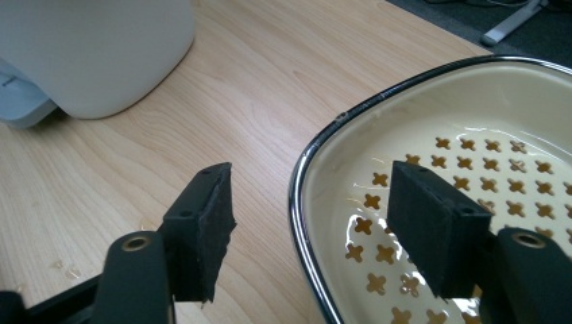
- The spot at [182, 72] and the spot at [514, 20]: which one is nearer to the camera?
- The spot at [182, 72].
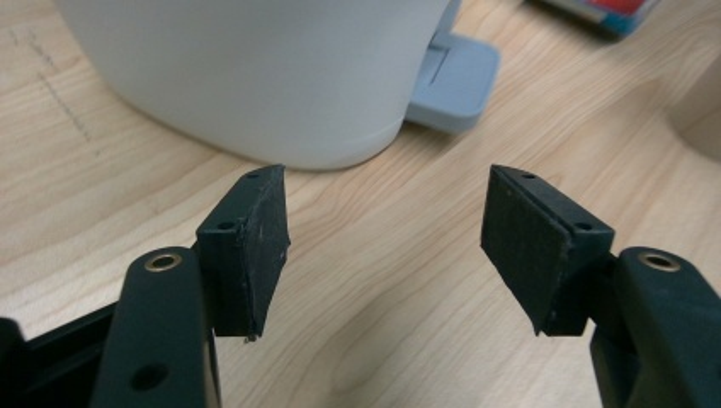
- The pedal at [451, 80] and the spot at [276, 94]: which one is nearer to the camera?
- The spot at [276, 94].
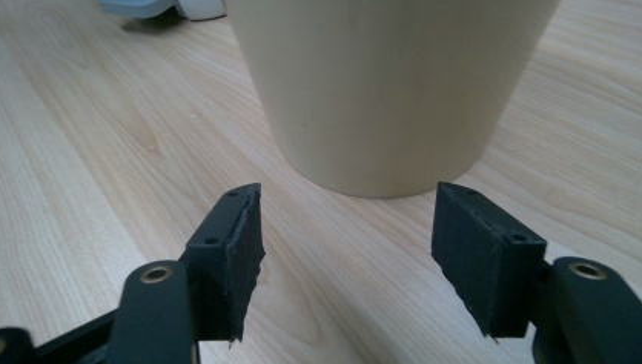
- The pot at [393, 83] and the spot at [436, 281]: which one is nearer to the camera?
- The pot at [393, 83].
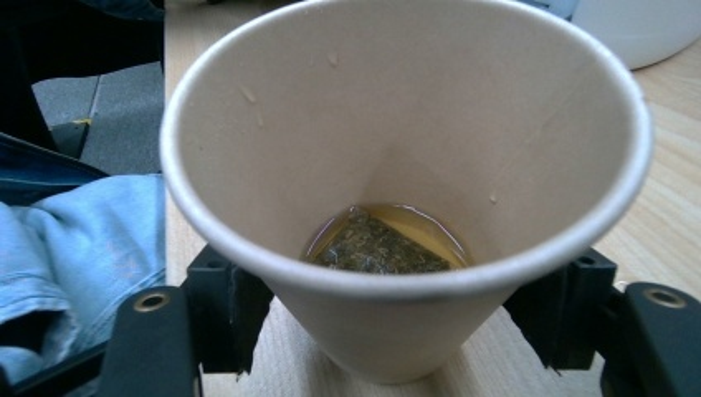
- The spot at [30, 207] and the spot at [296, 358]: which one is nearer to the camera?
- The spot at [296, 358].
